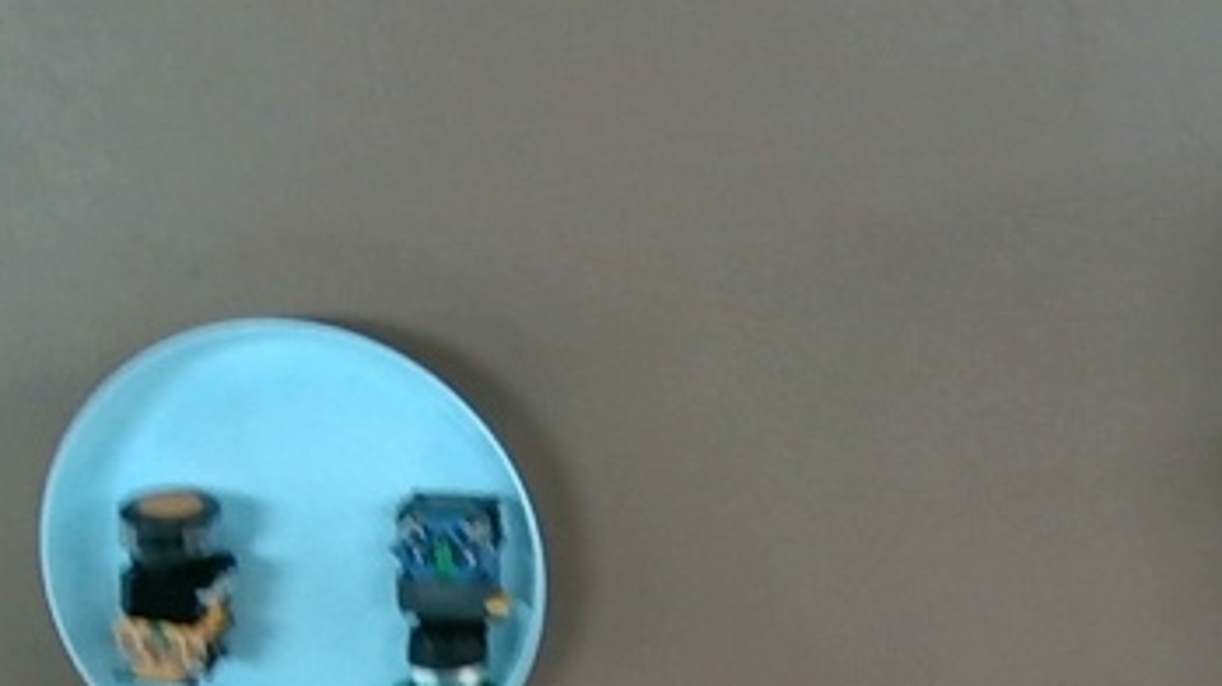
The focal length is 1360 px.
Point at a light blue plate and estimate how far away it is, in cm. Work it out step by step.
Pixel: (309, 428)
Edge pixels: (43, 561), (544, 561)
Size in pixels = 544 - 43 = 501 px
Actual size ≈ 18.6 cm
Distance = focal length * actual size / size in pixels = 1360 * 18.6 / 501 = 50.5 cm
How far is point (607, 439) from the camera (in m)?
0.498
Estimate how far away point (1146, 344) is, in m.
0.482
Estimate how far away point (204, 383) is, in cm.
49.4
